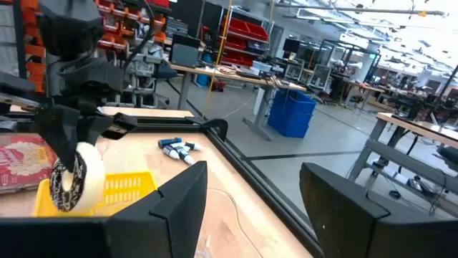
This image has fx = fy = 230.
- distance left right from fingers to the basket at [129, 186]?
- Left: 179 mm
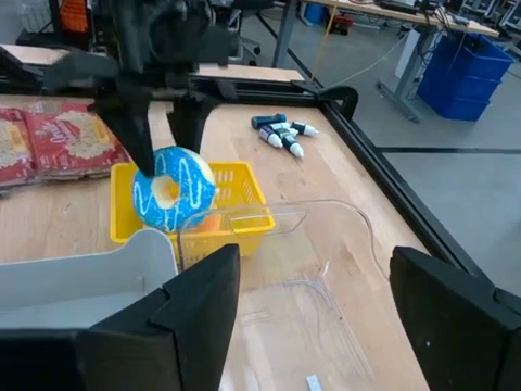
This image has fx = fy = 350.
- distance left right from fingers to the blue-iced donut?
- Left: 97 mm
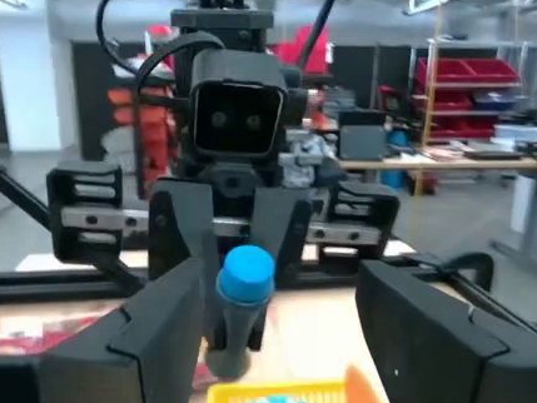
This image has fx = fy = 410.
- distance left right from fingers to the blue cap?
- Left: 8 mm
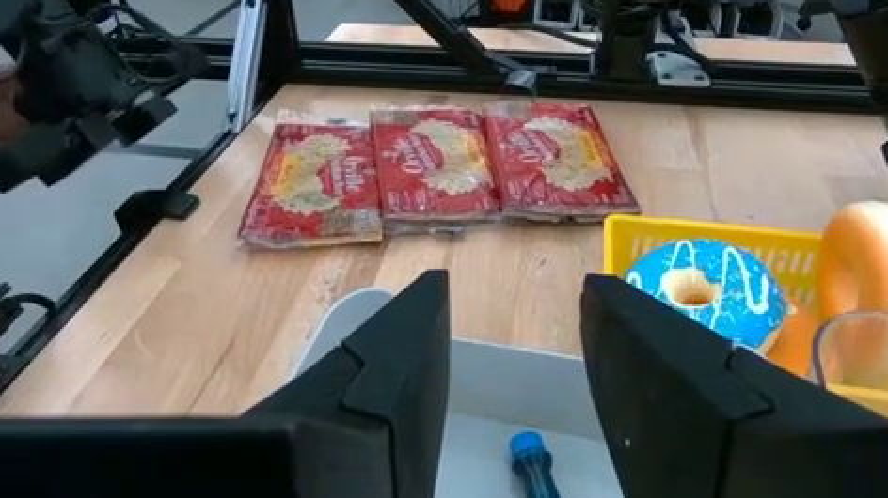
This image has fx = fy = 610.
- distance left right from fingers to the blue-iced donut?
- Right: 120 mm
